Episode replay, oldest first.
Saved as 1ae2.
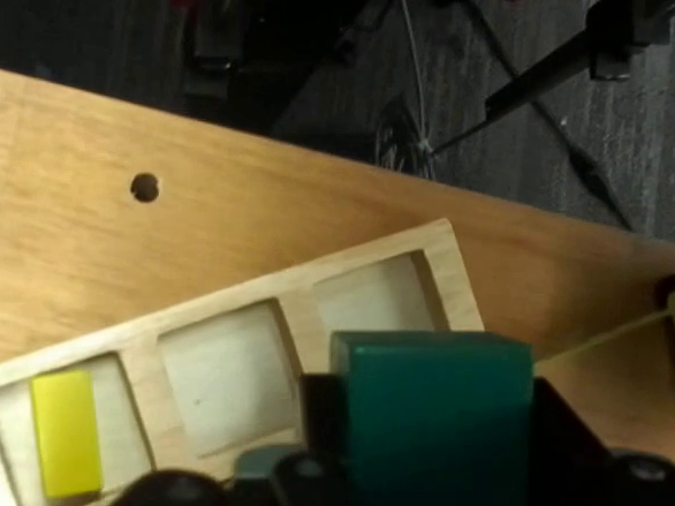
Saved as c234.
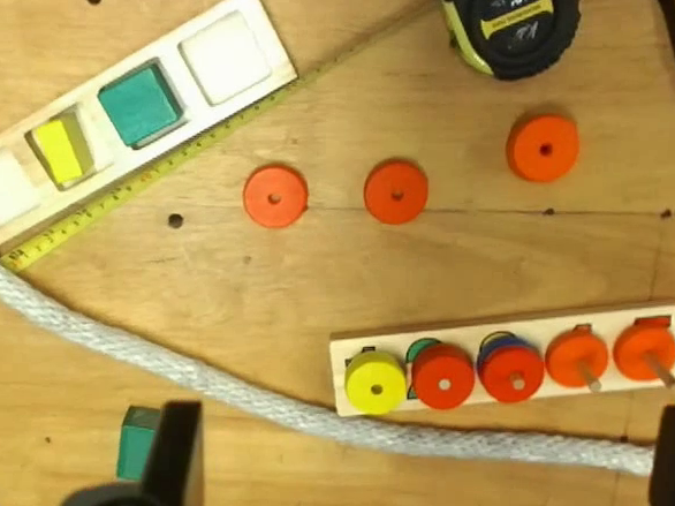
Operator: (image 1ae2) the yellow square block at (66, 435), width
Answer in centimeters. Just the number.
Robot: 1.6
